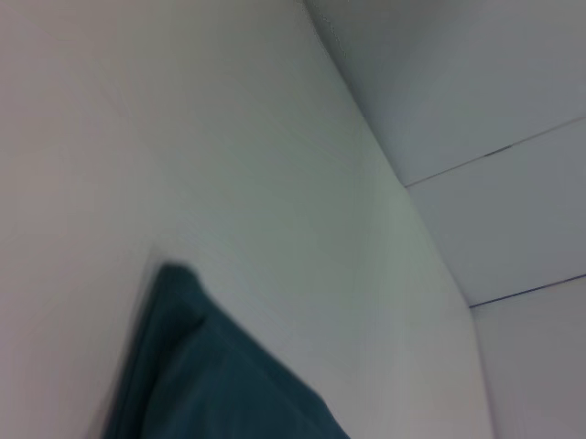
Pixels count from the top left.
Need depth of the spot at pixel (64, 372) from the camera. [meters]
Somewhere near 0.237 m.
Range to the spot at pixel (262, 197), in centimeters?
Estimated at 47.5 cm.
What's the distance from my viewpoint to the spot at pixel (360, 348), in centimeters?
The camera is 55.9 cm from the spot at pixel (360, 348).
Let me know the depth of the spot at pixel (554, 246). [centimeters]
It's 109.5 cm away.
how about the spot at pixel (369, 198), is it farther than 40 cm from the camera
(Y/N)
Y.
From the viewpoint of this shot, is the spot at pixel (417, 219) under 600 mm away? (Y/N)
N.
